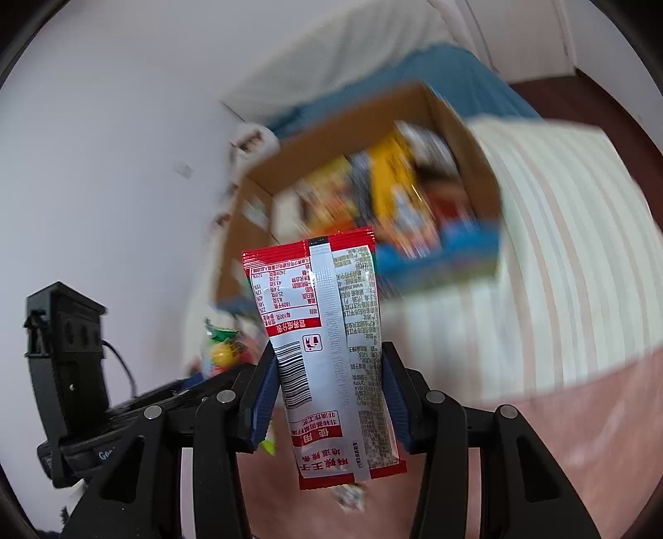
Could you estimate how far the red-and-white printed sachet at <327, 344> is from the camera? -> 0.104 m.
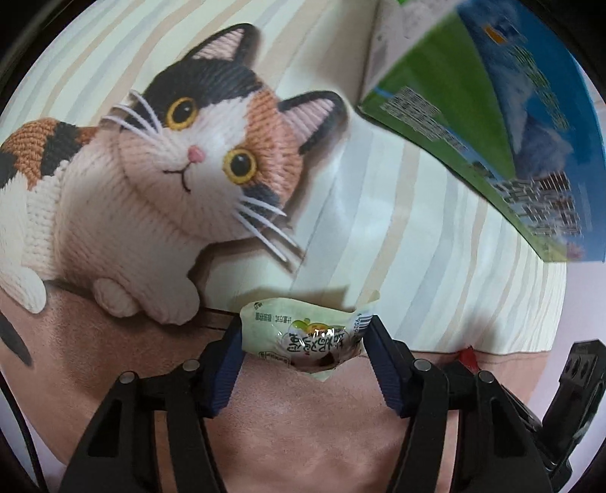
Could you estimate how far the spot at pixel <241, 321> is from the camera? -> 0.102 m.
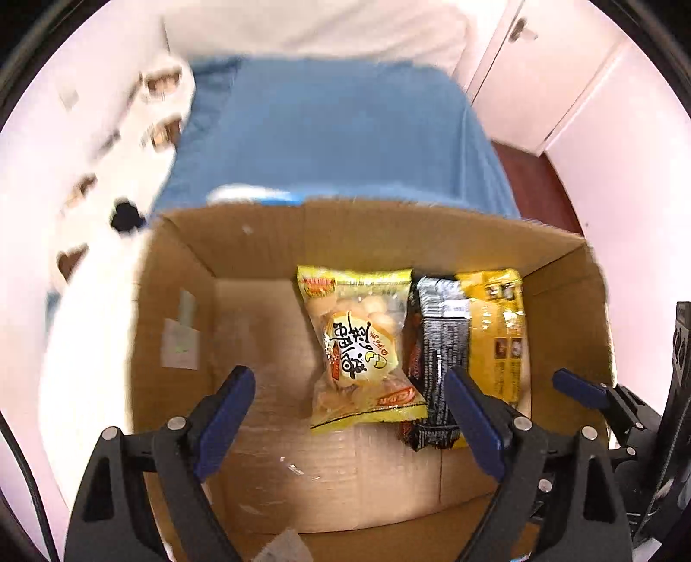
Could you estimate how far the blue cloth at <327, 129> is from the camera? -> 0.888 m.
